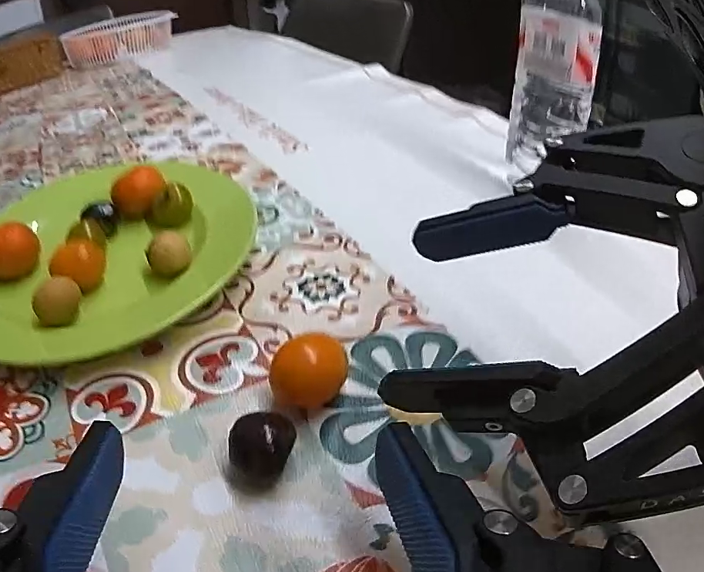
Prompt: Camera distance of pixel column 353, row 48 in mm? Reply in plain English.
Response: Maybe 729 millimetres.

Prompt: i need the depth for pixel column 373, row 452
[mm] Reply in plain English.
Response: Approximately 189 millimetres.

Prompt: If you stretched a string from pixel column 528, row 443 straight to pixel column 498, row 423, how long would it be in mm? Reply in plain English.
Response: Close to 11 millimetres.

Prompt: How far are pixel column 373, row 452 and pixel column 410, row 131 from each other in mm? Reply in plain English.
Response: Around 366 millimetres.

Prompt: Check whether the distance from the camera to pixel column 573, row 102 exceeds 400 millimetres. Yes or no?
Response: No

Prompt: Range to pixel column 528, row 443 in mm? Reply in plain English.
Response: That's 111 millimetres.

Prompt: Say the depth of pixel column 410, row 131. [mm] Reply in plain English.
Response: Its depth is about 471 millimetres.

